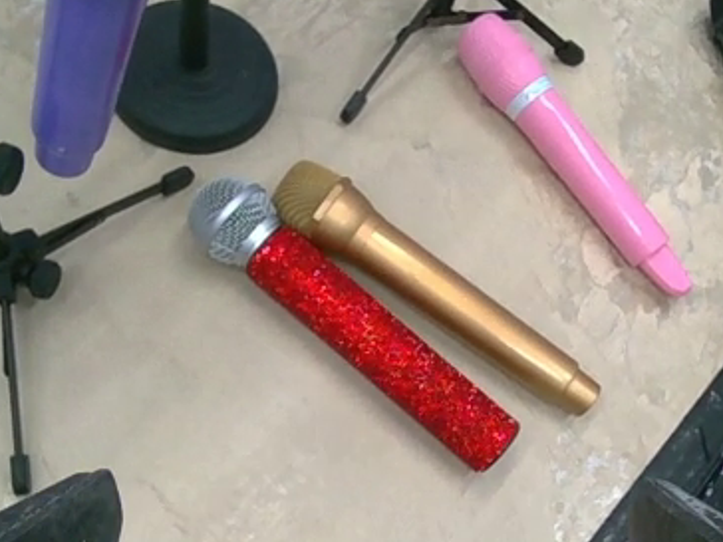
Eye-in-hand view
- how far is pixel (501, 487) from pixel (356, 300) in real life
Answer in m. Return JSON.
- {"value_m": 0.145}
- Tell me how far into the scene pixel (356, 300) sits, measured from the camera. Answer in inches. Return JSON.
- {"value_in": 19.8}
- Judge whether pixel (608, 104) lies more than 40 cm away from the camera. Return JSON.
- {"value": true}
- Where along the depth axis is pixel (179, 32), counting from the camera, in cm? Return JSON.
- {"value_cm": 53.8}
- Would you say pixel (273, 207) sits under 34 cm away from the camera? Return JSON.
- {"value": false}
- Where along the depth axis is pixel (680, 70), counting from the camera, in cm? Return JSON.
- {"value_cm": 67.6}
